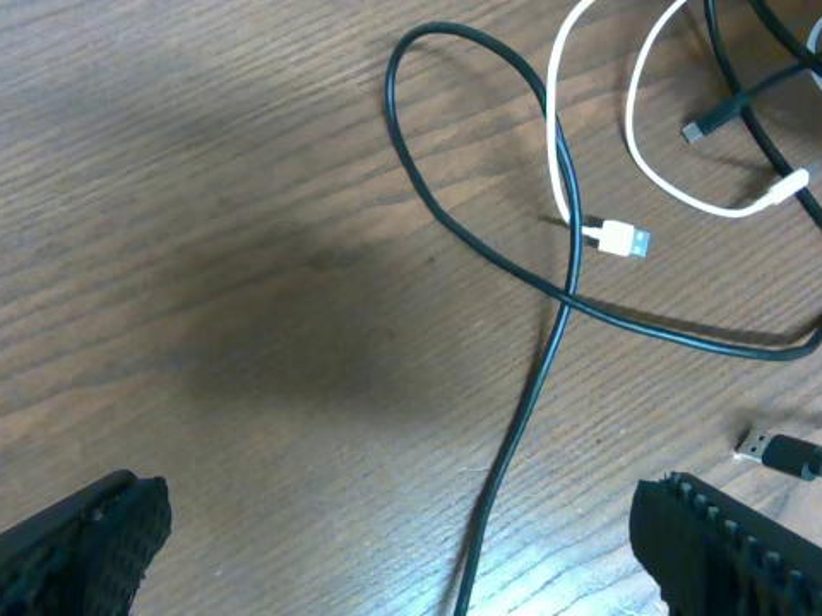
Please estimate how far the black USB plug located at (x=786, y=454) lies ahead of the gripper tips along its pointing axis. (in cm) Around 9.8 cm.
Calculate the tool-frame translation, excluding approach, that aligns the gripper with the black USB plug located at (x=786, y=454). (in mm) 150 mm to the right and 73 mm down.
